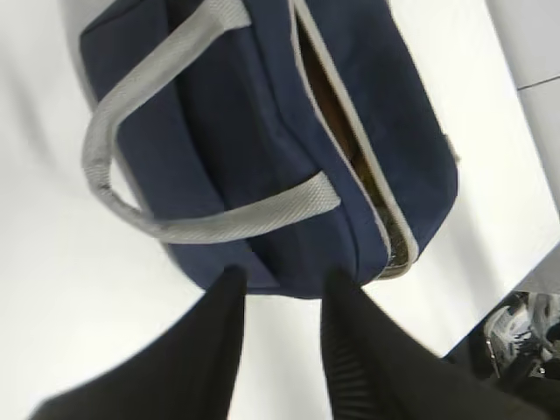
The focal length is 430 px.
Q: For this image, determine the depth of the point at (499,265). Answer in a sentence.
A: The range from the camera to the point at (499,265) is 58.9 cm.
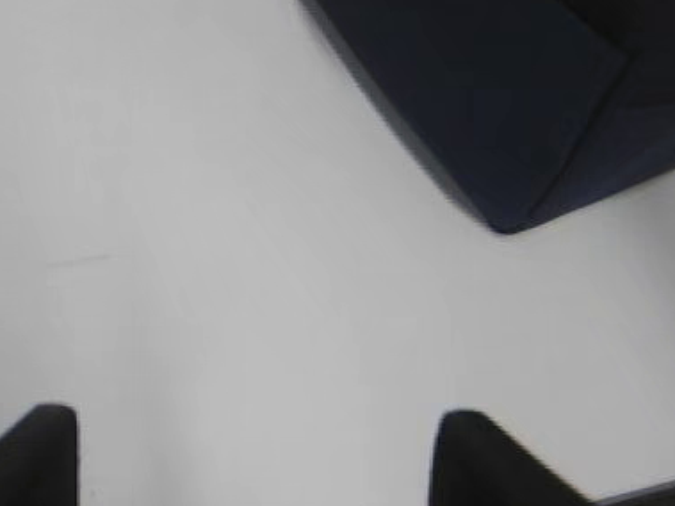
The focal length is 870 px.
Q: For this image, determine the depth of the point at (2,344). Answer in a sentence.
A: The range from the camera to the point at (2,344) is 37.0 cm.
